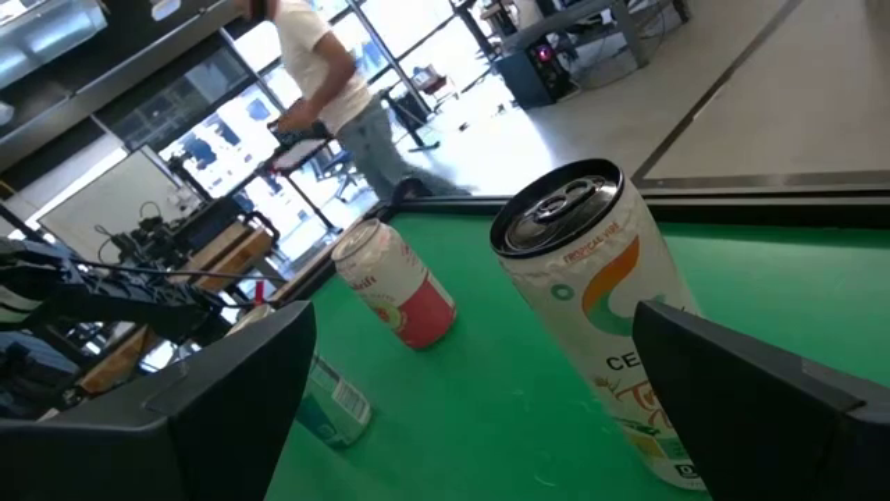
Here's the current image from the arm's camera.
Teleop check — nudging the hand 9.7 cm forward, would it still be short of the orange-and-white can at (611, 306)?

No.

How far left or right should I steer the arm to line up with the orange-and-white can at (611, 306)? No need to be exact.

It comes to 5 cm to the right.

